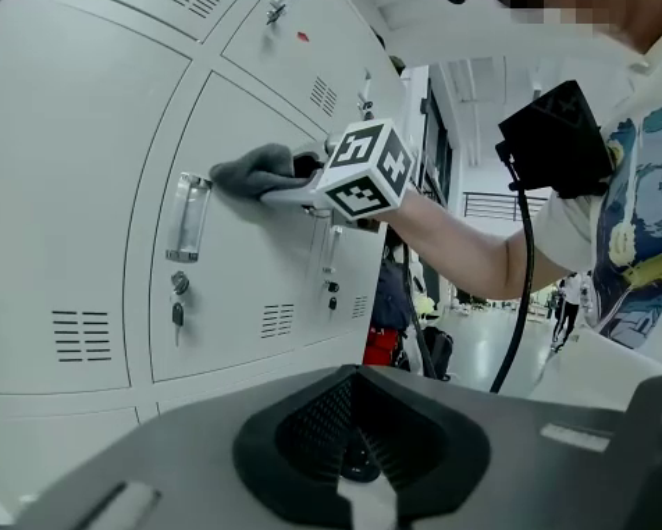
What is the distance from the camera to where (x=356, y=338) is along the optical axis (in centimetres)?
60.7

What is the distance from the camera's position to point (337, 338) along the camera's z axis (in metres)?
0.528

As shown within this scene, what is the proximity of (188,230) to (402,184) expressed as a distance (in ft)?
0.855

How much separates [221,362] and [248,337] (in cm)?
5.7

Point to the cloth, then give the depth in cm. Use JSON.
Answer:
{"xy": [260, 166], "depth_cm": 25.9}

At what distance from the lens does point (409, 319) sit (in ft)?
3.315

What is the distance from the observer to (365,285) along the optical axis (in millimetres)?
600

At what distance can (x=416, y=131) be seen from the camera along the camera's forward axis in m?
1.955

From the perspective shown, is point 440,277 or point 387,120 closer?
point 387,120

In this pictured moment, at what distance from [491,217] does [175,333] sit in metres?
7.247

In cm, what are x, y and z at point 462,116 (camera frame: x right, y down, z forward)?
(322.5, -383.0, 403.3)

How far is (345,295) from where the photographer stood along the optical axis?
1.733 ft

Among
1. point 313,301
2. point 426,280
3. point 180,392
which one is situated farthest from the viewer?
point 426,280

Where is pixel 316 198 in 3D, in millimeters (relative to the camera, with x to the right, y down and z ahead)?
(-18, -81, 249)

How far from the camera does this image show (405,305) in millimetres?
994

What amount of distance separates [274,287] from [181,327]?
0.156 meters

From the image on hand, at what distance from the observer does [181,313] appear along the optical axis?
21.6cm

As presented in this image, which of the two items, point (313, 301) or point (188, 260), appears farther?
point (313, 301)
